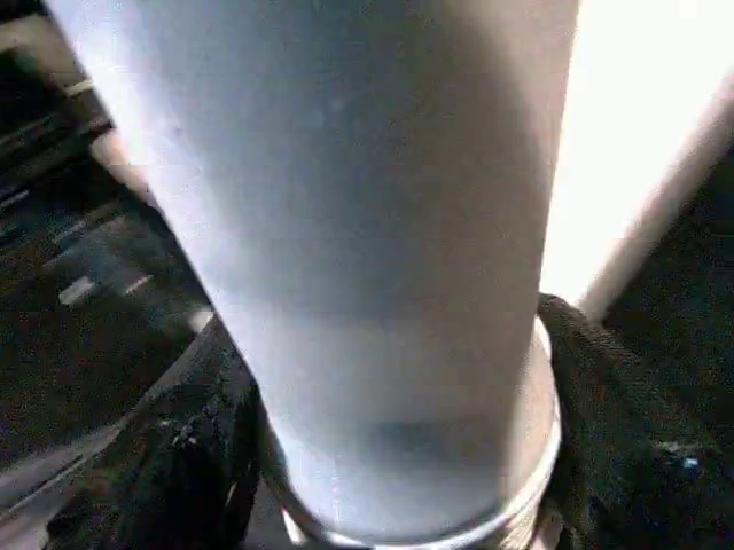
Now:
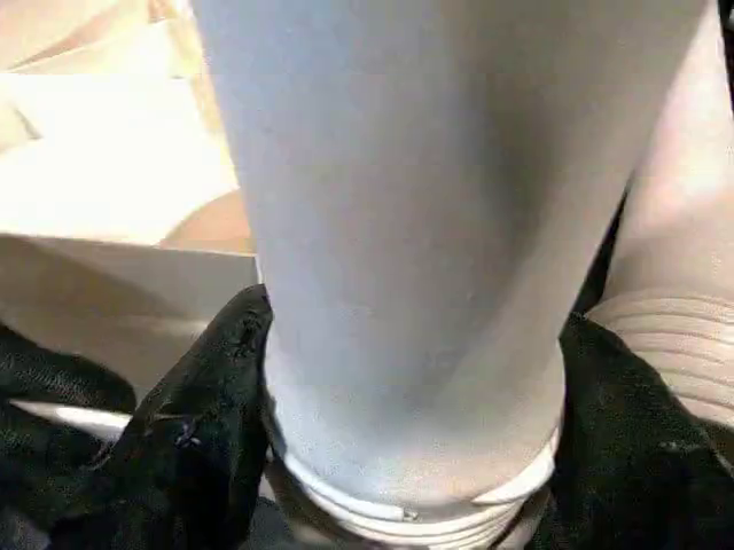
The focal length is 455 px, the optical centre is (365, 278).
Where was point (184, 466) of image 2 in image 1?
on the gripper
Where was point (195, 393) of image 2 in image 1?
on the gripper
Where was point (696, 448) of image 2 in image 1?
on the gripper
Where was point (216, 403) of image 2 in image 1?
on the gripper
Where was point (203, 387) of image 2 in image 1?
on the gripper
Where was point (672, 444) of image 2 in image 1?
on the gripper
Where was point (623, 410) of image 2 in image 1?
on the gripper
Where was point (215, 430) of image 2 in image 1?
on the gripper
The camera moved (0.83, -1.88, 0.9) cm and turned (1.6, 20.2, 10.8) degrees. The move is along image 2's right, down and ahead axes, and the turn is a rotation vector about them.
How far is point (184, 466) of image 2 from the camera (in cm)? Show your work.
In image 1: it moves with the camera, so can't triangulate
Depth by eye ~ 6.2 cm
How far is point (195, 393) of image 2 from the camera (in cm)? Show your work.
In image 1: it moves with the camera, so can't triangulate
Depth by eye ~ 7.0 cm
